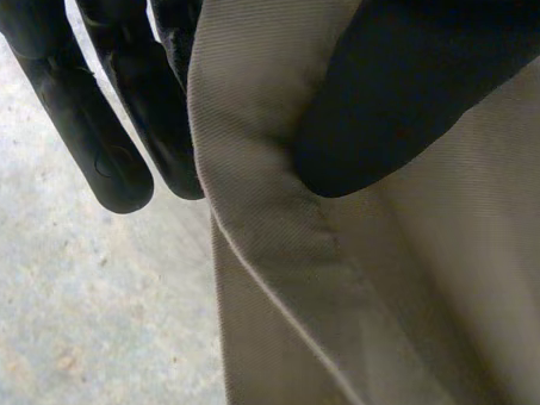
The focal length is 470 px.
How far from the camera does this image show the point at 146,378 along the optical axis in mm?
636

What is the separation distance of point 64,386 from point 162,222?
0.260 metres

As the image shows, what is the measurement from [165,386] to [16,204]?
335mm

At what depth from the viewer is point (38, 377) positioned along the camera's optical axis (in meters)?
0.603

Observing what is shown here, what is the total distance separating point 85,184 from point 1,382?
290 millimetres

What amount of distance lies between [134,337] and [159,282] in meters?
0.083

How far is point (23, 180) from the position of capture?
0.661 m

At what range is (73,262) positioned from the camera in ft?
2.133

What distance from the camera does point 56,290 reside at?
2.085 ft

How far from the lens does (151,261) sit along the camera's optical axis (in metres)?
0.678

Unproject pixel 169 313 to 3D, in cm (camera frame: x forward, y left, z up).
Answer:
(66.5, 14.4, -16.0)

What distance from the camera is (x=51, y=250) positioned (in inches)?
25.47

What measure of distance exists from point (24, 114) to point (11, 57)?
100 millimetres

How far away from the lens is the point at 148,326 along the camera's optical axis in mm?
653

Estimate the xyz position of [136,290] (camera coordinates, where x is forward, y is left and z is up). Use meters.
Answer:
(0.662, 0.192, -0.126)

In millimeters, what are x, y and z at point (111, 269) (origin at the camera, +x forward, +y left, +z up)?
(661, 228, -97)

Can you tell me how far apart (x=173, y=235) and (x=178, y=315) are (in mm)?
117

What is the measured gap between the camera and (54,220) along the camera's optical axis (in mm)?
658
